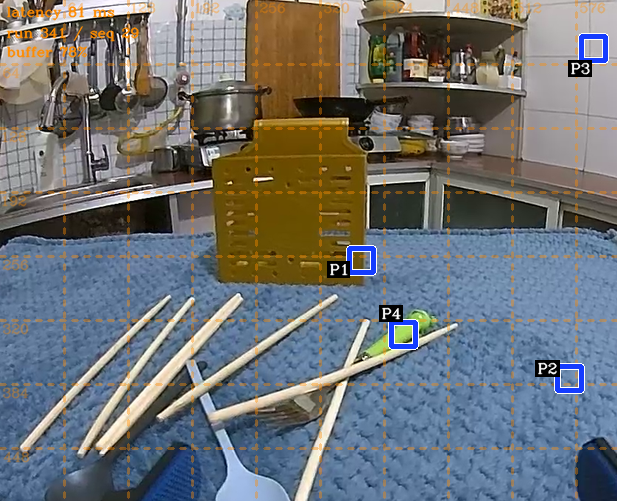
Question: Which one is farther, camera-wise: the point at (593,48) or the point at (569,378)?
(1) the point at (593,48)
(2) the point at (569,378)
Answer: (1)

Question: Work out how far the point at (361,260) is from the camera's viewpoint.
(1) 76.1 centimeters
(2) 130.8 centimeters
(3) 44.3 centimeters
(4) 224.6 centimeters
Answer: (3)

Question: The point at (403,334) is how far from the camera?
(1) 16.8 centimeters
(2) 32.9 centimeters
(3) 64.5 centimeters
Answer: (2)

